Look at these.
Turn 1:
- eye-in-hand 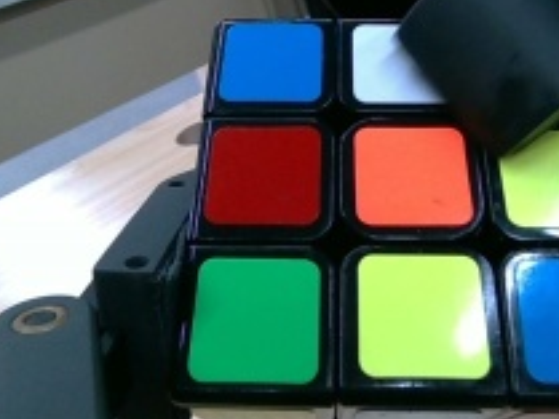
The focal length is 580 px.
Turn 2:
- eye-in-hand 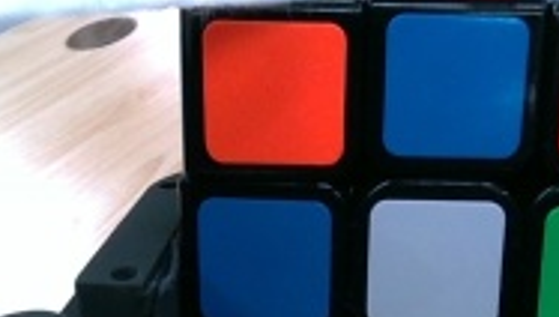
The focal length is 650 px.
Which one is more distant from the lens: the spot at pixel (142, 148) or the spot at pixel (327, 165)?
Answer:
The spot at pixel (142, 148), it's more distant.
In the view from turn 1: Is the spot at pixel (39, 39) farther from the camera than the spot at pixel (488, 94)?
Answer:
Yes
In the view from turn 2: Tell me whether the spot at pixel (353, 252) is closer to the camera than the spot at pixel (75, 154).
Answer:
Yes
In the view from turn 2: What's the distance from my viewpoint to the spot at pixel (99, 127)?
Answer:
35.7 centimetres, roughly.
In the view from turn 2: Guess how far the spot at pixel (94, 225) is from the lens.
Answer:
About 28.6 centimetres from the camera.
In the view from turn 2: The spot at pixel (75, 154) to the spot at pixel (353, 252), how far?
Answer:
About 28.6 centimetres apart.
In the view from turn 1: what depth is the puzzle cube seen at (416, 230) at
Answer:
It's roughly 7.4 centimetres from the lens.
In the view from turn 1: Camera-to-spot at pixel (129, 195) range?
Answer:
Somewhere near 42.8 centimetres.
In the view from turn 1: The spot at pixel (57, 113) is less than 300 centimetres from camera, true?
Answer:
Yes
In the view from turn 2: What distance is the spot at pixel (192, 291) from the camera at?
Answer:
The spot at pixel (192, 291) sits about 7.9 centimetres away.
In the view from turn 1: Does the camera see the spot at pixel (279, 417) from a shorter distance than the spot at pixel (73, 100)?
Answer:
Yes
